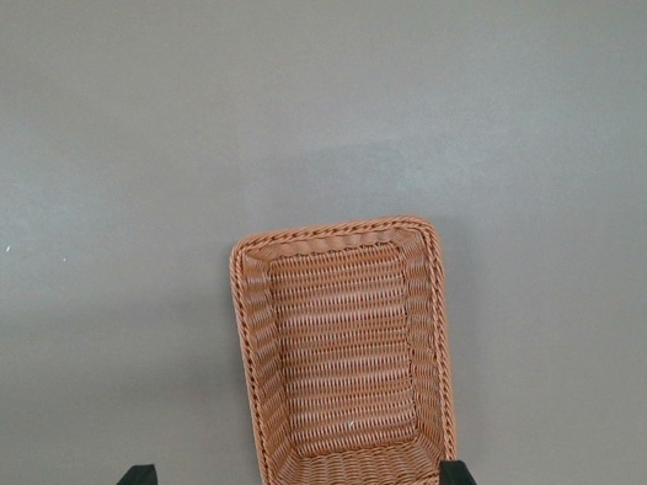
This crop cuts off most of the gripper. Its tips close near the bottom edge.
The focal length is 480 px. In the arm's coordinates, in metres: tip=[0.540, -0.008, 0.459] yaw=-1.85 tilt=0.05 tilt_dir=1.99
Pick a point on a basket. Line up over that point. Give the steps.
Basket: at (341, 313)
Going straight down, the gripper lands at: (333, 294)
Offset right in the image ≈ 0.009 m
Offset up in the image ≈ -0.024 m
Image right, in the arm's axes = (cos(yaw), sin(yaw)) = (cos(-1.85), sin(-1.85)) = (-0.276, -0.961)
Image up, in the arm's axes = (-sin(yaw), cos(yaw)) = (0.961, -0.276)
Move = offset right * image right + offset up * image up = 0.009 * (-0.276, -0.961) + (-0.024) * (0.961, -0.276) = (-0.026, -0.002) m
Target = tip + move = (0.540, -0.008) + (-0.026, -0.002) = (0.514, -0.010) m
Distance to move = sqrt((-0.026)^2 + (-0.002)^2) = 0.026 m
Lined up to begin with (within 0.02 m)? 0.026 >= 0.02, so no
